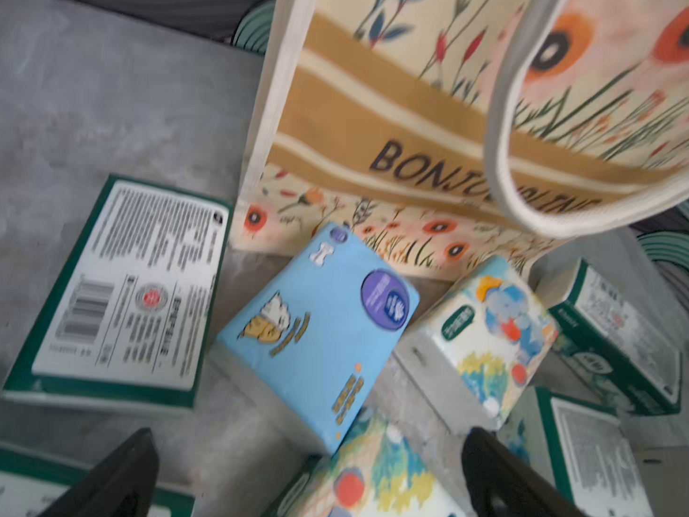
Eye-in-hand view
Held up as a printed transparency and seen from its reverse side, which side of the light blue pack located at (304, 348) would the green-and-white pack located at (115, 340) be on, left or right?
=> right
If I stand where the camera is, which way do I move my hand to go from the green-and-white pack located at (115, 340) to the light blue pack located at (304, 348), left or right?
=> right
